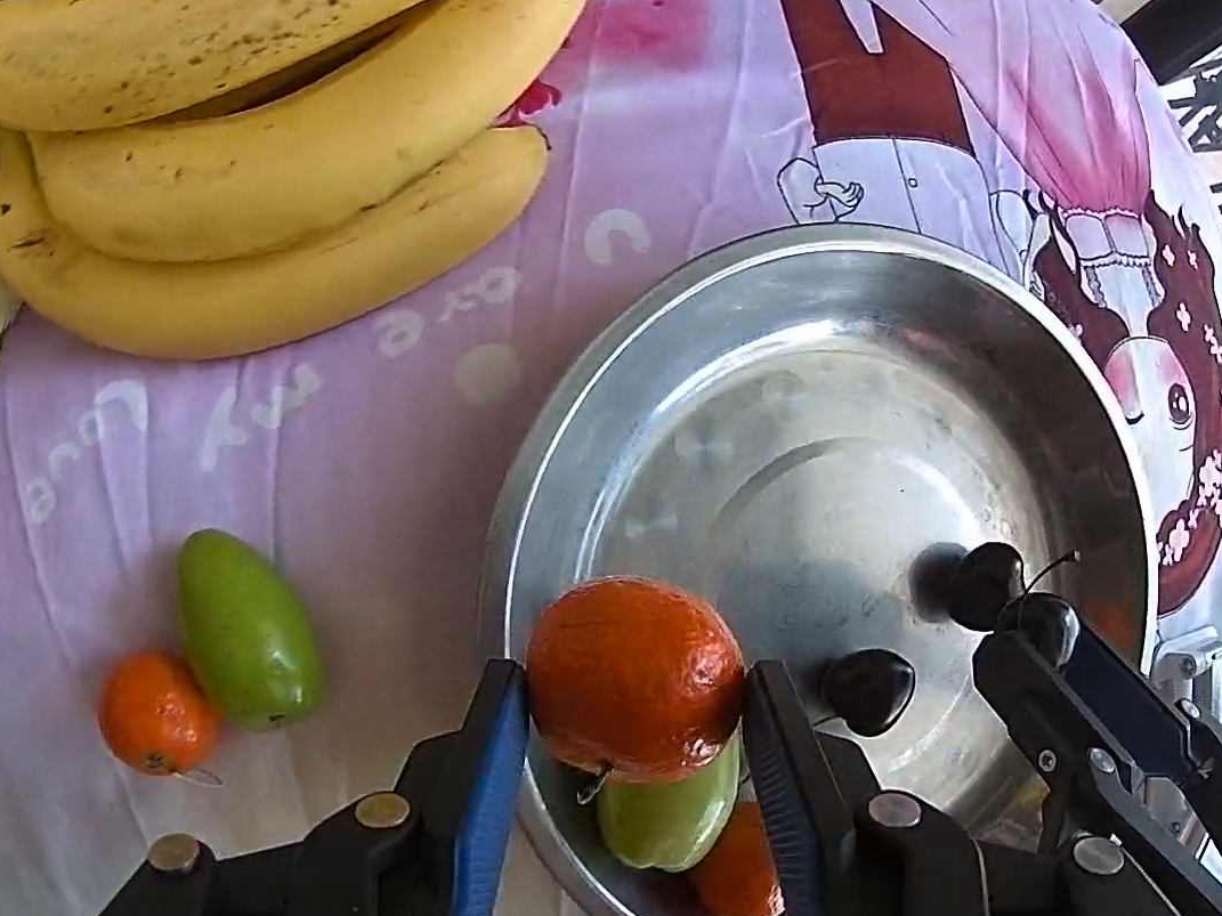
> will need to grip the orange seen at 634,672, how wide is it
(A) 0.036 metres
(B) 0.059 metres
A
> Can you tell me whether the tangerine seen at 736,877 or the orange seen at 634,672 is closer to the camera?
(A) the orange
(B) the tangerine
A
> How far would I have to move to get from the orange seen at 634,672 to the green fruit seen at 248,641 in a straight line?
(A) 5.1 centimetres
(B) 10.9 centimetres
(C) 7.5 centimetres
B
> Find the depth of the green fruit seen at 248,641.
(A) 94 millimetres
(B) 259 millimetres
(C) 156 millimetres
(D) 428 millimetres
C
